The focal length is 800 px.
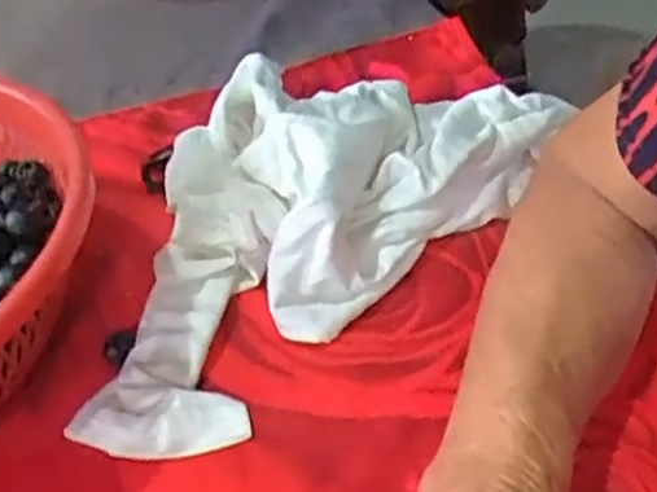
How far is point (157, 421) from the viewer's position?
347 millimetres

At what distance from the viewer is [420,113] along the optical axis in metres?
0.47

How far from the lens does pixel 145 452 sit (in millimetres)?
344

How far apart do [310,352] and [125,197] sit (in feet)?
0.52

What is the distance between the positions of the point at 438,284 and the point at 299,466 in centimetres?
11.9

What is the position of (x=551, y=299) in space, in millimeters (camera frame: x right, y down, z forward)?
(90, 22, 328)

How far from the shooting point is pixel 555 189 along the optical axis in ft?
1.20

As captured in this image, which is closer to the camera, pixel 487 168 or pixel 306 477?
pixel 306 477

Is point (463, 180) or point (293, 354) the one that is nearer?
point (293, 354)

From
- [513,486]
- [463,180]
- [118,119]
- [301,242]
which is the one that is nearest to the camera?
[513,486]

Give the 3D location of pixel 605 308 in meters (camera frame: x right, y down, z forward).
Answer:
(0.115, 0.026, 0.335)

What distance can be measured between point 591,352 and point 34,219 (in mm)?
238

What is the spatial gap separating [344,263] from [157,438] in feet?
0.39

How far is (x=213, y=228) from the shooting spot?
16.11 inches

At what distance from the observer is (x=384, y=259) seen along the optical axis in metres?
0.40

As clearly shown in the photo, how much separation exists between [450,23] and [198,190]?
0.23 meters

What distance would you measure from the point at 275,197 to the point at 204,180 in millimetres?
59

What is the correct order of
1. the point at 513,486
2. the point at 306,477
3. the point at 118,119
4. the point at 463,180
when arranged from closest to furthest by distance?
the point at 513,486 < the point at 306,477 < the point at 463,180 < the point at 118,119

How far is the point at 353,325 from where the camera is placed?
0.39 metres

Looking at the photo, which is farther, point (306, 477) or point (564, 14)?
point (564, 14)

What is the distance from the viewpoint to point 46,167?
403 mm

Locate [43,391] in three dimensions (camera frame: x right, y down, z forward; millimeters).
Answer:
(-139, 71, 384)

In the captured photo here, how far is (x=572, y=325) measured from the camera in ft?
1.05
